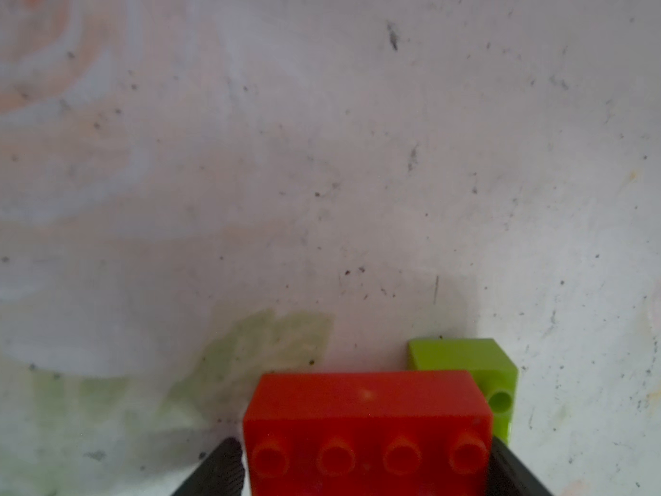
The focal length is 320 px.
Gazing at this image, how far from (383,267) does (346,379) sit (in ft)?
0.11

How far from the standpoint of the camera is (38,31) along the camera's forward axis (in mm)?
72

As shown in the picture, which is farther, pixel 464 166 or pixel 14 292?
pixel 464 166

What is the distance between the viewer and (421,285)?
0.11 meters

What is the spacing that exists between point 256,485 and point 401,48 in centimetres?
11.7

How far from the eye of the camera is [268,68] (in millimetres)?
85

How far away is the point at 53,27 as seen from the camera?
7.3 cm

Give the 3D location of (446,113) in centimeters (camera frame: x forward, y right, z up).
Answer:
(10.1, 3.7, 4.0)

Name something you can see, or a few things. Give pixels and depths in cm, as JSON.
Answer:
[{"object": "lime brick", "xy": [457, 356], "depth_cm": 10.6}, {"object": "red brick", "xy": [367, 410], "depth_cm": 8.1}]

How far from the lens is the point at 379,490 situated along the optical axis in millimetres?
81

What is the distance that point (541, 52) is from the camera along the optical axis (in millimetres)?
107

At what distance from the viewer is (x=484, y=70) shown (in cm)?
10.2

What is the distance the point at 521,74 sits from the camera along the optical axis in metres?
0.11

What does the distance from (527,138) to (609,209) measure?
62 mm

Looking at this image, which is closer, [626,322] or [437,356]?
[437,356]

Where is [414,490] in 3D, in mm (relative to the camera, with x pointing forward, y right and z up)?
(80, 23, -60)

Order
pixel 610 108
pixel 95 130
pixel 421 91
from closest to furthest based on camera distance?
pixel 95 130 < pixel 421 91 < pixel 610 108

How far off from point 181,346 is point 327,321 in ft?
0.14
